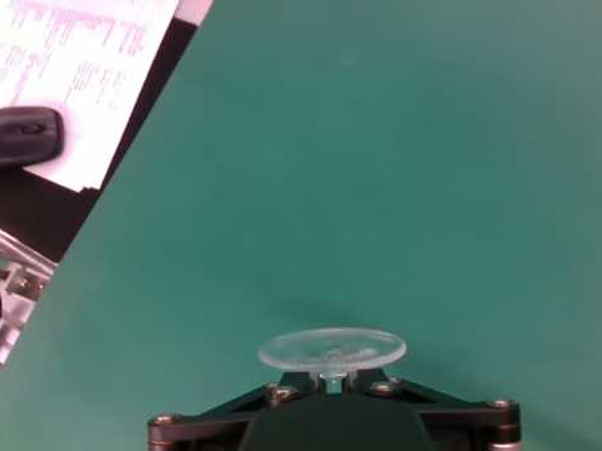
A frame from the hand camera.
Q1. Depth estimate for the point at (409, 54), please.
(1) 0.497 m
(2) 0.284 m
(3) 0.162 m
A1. (1)

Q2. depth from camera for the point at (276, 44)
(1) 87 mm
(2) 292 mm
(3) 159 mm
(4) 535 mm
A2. (4)

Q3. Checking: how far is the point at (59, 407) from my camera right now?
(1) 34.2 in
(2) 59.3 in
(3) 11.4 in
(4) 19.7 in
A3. (4)

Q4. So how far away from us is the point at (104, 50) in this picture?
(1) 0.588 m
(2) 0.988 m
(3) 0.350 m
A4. (1)

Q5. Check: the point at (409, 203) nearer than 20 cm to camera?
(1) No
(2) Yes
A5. (1)

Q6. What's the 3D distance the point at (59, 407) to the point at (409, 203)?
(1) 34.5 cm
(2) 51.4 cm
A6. (1)

